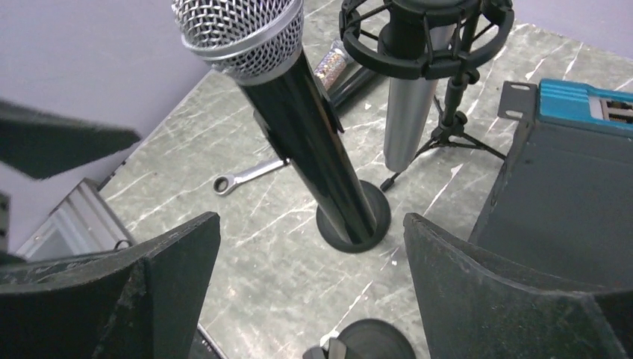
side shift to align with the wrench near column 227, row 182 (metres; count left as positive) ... +0.158
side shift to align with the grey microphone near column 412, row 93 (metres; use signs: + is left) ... -0.068
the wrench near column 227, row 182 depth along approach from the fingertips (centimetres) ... 26.8
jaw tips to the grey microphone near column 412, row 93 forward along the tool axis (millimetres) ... 107
